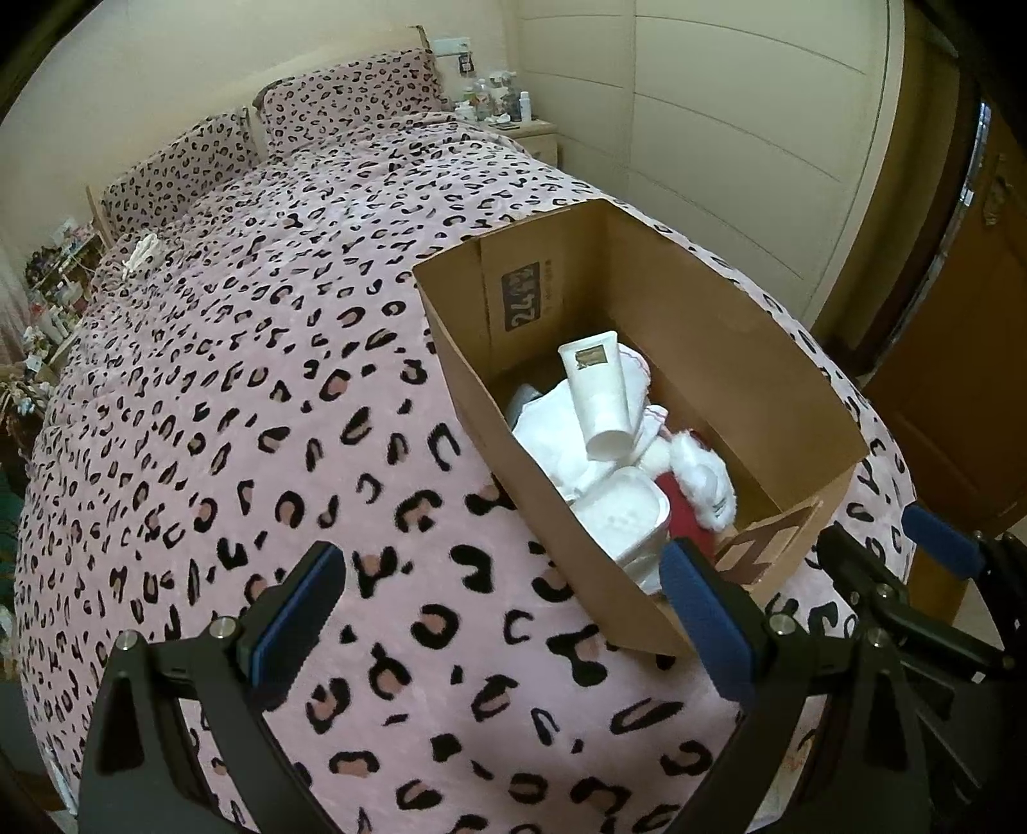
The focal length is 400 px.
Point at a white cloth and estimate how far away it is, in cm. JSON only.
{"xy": [559, 425], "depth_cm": 24.0}
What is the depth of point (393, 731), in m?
0.212
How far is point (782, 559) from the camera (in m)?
0.131
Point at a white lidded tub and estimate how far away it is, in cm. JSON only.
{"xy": [626, 516], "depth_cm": 20.2}
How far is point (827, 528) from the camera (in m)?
0.114
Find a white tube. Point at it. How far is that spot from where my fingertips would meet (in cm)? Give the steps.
Where the fingertips would meet: pixel (501, 531), depth ≈ 13.1 cm
White tube: pixel (601, 397), depth ≈ 23.0 cm
Forward = object depth - fingertip depth = 23.0 - 13.1 = 9.9 cm
Right of the fingertips ≈ 5.9 cm
Down from the fingertips ≈ -5.3 cm
Total distance = √(forward² + right² + down²) = √(9.9² + 5.9² + (-5.3)²) = 12.7 cm
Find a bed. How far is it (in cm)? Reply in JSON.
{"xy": [257, 385], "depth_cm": 38.5}
